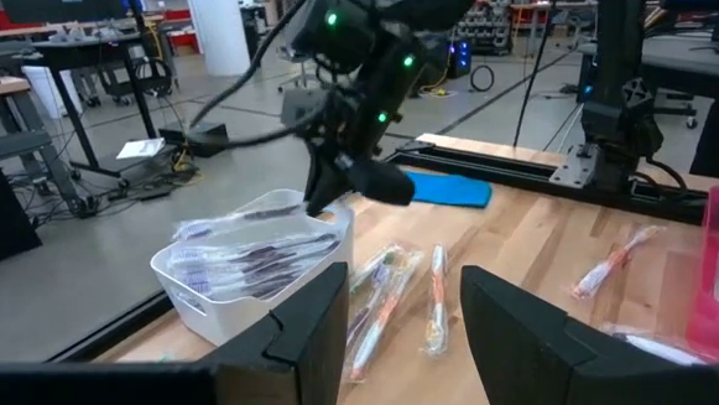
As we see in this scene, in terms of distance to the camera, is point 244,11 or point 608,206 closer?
point 608,206

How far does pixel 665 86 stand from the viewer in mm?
770

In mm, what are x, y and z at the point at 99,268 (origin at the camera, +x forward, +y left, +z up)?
(2065, 1333, -337)

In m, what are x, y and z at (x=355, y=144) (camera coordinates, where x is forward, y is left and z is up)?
(0.399, 0.003, 0.057)

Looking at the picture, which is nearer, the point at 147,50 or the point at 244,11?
the point at 147,50

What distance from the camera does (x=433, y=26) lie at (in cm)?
36.5

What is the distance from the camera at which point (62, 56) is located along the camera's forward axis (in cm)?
260.1

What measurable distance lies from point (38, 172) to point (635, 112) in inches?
128.07

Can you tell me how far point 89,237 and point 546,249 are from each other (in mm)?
2600

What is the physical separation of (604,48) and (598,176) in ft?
0.605

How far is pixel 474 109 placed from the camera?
3769mm

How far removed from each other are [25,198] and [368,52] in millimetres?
3288

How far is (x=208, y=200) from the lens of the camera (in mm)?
2666

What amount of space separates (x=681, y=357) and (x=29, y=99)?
3038mm

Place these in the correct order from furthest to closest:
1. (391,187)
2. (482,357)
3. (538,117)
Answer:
1. (538,117)
2. (391,187)
3. (482,357)

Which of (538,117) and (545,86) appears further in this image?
(545,86)

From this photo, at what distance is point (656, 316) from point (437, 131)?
301.0 cm

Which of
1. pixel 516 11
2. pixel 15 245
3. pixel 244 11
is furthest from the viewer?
pixel 244 11

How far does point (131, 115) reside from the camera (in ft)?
14.075

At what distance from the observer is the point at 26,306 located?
183.8 centimetres

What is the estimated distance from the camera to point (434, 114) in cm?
370.7

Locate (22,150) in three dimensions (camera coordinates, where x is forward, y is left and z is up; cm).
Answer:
(226.0, 187.5, 28.9)

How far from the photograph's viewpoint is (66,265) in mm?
2114
